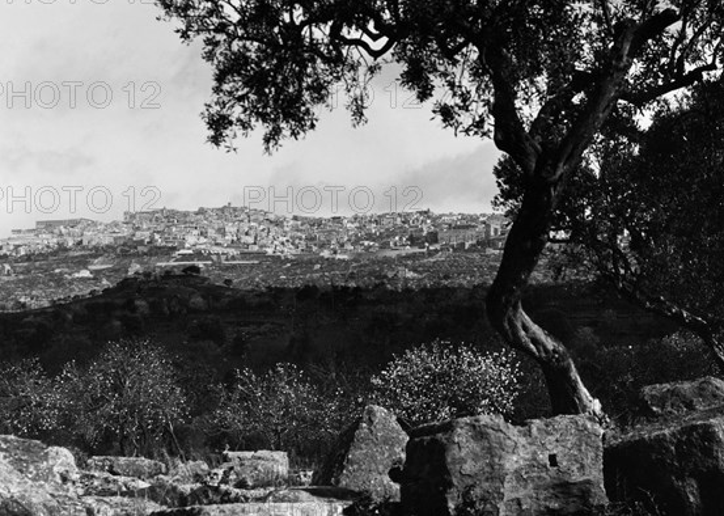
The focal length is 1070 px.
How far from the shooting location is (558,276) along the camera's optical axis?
29.9m

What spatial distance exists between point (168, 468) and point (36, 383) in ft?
62.7

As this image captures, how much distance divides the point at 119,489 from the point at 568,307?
44.1 m

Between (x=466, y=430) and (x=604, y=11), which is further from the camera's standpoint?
(x=604, y=11)

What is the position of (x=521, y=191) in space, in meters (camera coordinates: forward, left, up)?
(29.08, -4.34, 1.80)

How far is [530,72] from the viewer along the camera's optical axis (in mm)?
21223

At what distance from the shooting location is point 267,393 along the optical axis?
1361 inches

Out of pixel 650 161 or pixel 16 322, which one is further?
pixel 16 322

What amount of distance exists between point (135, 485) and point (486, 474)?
7370 millimetres

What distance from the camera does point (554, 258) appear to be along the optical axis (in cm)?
3050

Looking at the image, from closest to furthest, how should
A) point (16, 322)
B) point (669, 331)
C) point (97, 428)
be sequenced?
point (97, 428), point (669, 331), point (16, 322)

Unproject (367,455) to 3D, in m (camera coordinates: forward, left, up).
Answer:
(18.36, -0.09, -3.37)

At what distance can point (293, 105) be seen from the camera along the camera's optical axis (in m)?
23.4

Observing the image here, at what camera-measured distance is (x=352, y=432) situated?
18685mm

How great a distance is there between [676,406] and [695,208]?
10.1m

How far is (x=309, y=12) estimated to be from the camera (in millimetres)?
20993

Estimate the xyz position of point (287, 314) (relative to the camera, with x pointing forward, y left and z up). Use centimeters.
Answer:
(7275, 506, -386)

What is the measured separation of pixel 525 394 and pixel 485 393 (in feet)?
14.7

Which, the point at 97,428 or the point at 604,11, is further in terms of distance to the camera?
the point at 97,428

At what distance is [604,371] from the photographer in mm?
36191

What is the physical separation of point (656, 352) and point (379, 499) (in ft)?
74.8

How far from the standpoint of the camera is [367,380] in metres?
39.2

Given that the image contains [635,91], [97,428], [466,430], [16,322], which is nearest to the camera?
[466,430]
